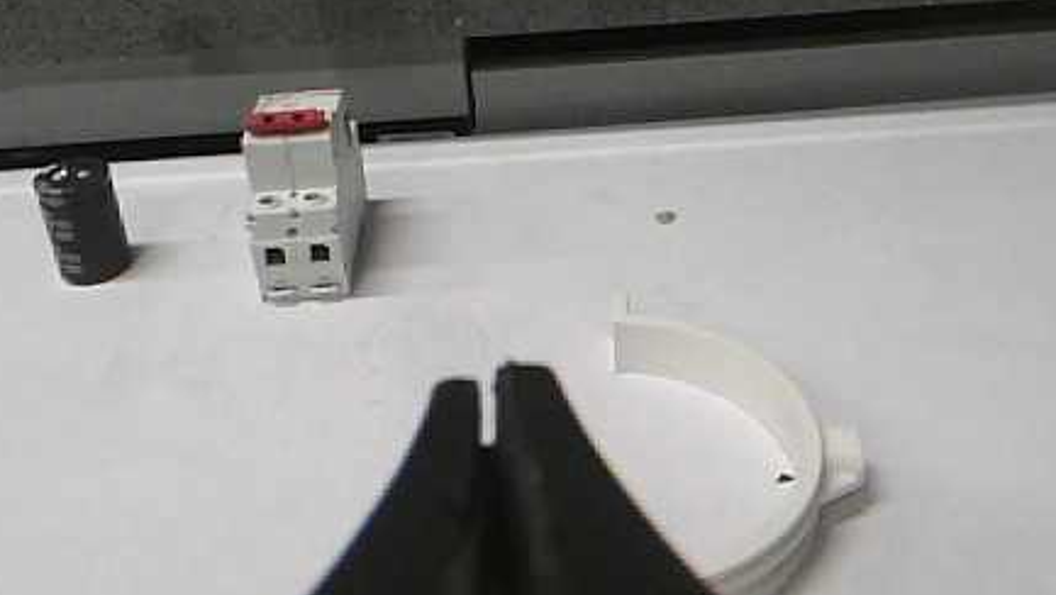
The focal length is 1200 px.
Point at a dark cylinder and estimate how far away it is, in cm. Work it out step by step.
Pixel: (86, 232)
Endpoints: (67, 163), (98, 281)
Size in the image = √((98 − 67)² + (281 − 163)²) = 122 px
Physical size ≈ 5.1 cm
Distance = focal length × physical size ÷ size in the image = 1200 × 5.1 ÷ 122 = 50.2 cm
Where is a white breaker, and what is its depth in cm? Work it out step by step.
Pixel: (303, 142)
Endpoints: (299, 94), (312, 298)
Size in the image = √((312 − 299)² + (298 − 94)²) = 204 px
Physical size ≈ 8.1 cm
Distance = focal length × physical size ÷ size in the image = 1200 × 8.1 ÷ 204 = 47.6 cm
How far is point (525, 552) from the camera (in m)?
0.09
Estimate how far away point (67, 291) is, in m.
0.50
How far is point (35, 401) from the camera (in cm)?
43.5
